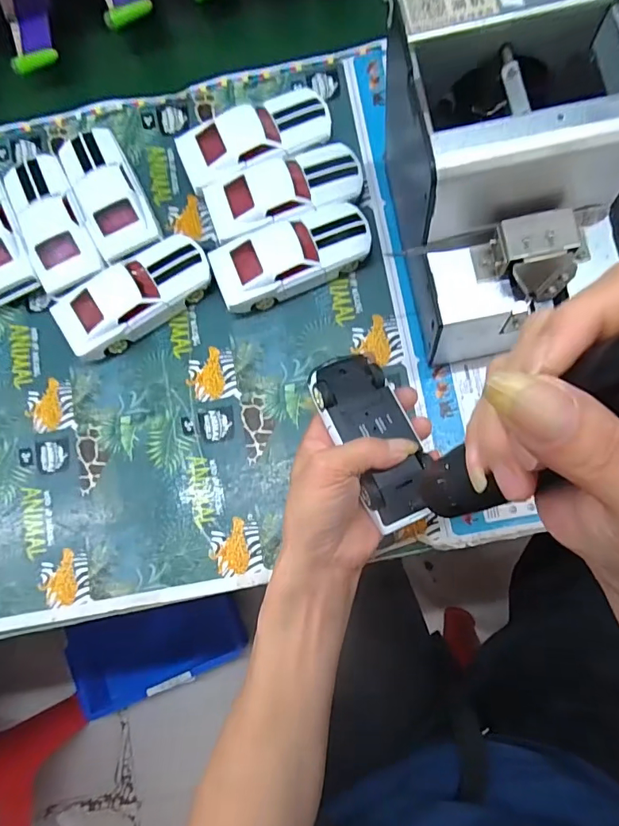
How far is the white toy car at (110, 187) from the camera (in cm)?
40.2
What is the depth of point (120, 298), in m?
0.37
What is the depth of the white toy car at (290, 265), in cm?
38.1
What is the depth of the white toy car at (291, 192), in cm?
38.9
